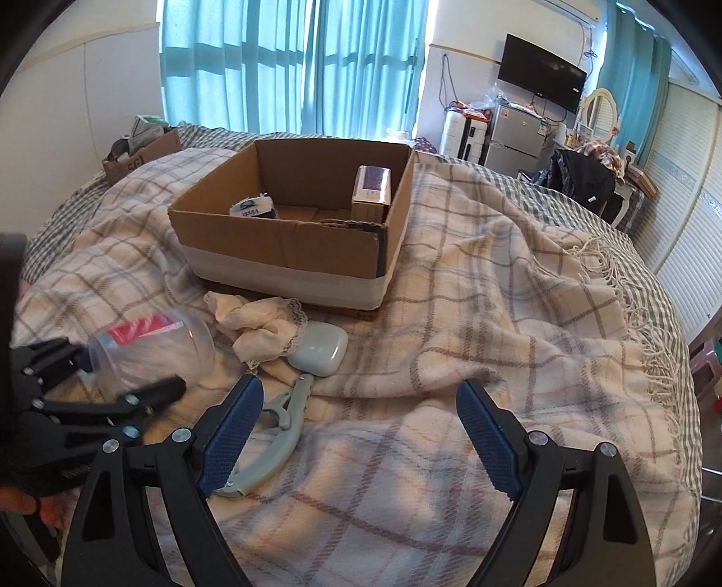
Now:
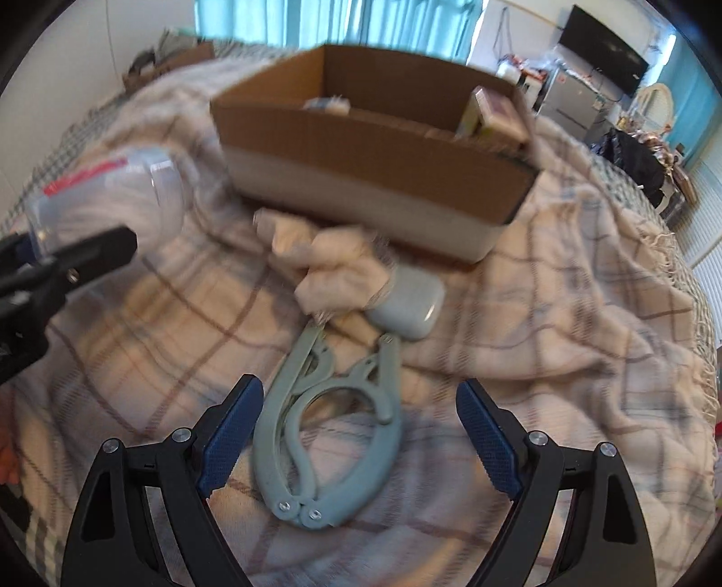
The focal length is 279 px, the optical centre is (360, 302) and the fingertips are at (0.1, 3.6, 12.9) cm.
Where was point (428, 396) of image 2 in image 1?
[335, 417]
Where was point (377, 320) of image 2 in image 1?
[294, 364]
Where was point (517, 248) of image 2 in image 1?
[419, 291]
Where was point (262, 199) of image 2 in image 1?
[213, 281]
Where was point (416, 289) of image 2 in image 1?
[320, 338]
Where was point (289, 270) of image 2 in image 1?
[232, 333]
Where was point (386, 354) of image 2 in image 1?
[298, 388]
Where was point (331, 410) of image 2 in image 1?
[259, 427]
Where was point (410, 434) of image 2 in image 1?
[305, 438]
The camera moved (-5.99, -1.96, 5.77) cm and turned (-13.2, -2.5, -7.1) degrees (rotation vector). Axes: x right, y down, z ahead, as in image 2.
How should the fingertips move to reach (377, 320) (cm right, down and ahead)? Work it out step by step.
Match in image 1: (294, 364)
Lens distortion: small
Corrected for the turn = (294, 364) rotated by (13.2, 2.5, 7.1) degrees = (305, 291)
Disparity in x = 305 − 377 = -72 px
Pixels from centre = 305 − 360 = -55 px
Depth = (focal length × move right − pixels from centre × move ahead) / disparity = (279 × (-5.99) − (-55) × 5.77) / (-72) = (-1671.21 − (-317.35)) / (-72) = -1353.86 / (-72) = 18.8 cm
Right of the camera = (x − centre x) × depth / focal length = (377 − 360) × 18.8 / 279 = 1.1 cm
Down from the camera = (y − centre y) × depth / focal length = (320 − 302) × 18.8 / 279 = 1.2 cm
Offset = (right, down, depth) − fingertips = (1.1, 1.2, 18.8) − (0.1, 3.6, 12.9) = (1.0, -2.4, 5.9) cm
Between the fingers? no
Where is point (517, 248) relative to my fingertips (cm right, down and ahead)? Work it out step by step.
Match in image 1: (419, 291)
Lens distortion: too large to triangulate
Depth ≈ 21.1 cm
Right of the camera ≈ 13.6 cm
Down from the camera ≈ -4.7 cm
Offset = (right, down, depth) − fingertips = (13.6, -4.7, 21.1) − (0.1, 3.6, 12.9) = (13.5, -8.3, 8.2) cm
Between the fingers? no
